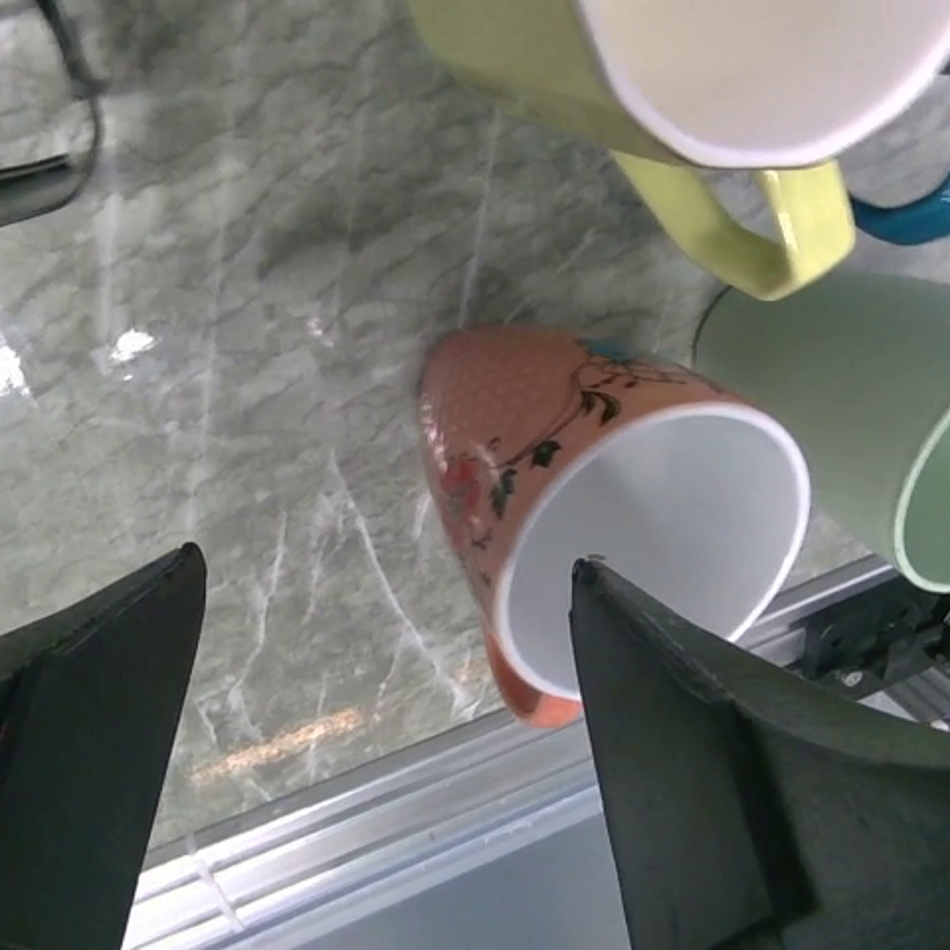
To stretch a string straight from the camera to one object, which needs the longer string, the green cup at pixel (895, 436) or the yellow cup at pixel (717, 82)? The green cup.
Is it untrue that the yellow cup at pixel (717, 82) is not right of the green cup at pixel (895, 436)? No.
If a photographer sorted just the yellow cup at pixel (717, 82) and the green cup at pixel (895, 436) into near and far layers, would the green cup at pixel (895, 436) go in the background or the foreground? The background.
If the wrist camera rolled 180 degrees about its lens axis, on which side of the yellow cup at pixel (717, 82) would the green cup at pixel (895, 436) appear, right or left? Left.
